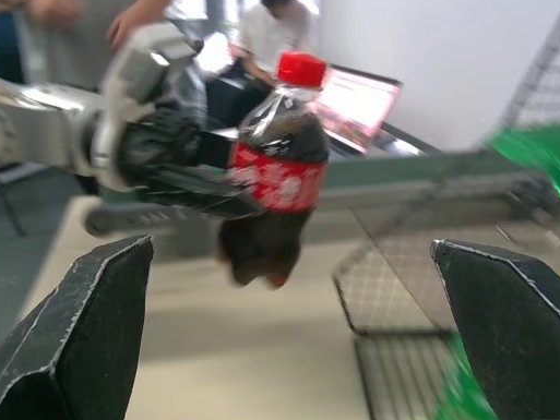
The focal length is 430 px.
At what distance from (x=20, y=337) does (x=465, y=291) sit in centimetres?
8.3

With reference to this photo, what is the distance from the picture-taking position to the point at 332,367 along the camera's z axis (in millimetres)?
386

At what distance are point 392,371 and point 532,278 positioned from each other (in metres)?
0.339

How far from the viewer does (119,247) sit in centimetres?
8.5

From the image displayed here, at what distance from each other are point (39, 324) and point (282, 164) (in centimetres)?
21.4

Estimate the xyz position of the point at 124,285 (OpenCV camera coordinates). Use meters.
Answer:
(-0.029, 0.014, 0.080)

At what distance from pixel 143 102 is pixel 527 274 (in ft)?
0.922

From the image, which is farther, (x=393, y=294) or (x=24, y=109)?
(x=393, y=294)

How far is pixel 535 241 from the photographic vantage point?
0.550 meters

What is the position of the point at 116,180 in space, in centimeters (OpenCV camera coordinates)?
(-11.7, -2.1, 30.0)

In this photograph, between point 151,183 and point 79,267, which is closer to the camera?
point 79,267

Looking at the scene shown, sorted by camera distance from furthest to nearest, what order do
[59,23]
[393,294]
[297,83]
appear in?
[59,23] > [393,294] > [297,83]

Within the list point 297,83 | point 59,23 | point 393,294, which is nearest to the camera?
point 297,83

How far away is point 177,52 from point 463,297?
26.5 cm

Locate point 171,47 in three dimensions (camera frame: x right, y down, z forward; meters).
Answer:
(-0.076, -0.114, 0.295)

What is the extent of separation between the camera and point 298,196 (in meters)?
0.281

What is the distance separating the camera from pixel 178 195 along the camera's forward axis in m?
0.290

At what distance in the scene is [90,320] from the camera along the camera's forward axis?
65 mm

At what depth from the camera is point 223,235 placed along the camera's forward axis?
30.7cm

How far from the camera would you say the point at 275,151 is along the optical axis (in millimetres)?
264

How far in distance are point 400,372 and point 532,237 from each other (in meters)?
0.300

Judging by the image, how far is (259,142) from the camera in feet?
0.866
